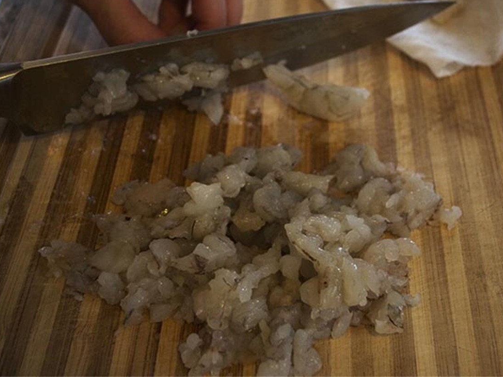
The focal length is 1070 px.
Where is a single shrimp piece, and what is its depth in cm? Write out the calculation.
Pixel: (317, 95)
Endpoints: (264, 73), (359, 108)
Apparent size = √((359 - 264)² + (108 - 73)²) = 101 px
True size ≈ 6.2 cm
Depth = focal length × true size / apparent size = 1070 × 6.2 / 101 = 65.7 cm
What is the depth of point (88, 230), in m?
0.60
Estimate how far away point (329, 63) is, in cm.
70.4
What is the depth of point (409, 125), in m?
0.67
